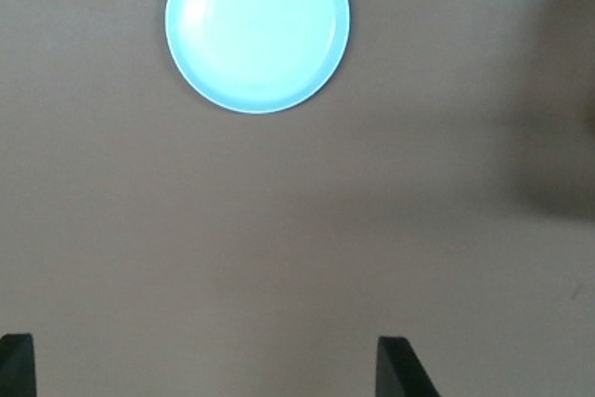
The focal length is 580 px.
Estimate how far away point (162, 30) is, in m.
0.61
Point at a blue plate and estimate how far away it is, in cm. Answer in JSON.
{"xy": [258, 9], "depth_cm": 59.3}
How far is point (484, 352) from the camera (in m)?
0.65
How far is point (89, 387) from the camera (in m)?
0.68
